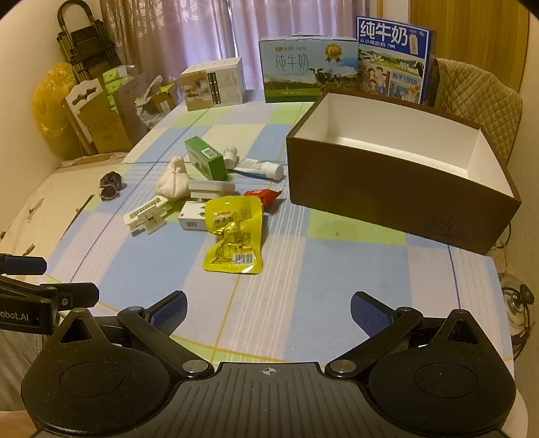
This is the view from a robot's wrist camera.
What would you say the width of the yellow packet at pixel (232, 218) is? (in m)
approx. 0.068 meters
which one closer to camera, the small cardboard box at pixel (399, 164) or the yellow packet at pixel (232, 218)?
the small cardboard box
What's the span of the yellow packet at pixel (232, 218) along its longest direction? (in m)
approx. 0.106 meters
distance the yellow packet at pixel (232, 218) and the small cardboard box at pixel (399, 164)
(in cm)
approx. 22.8 centimeters
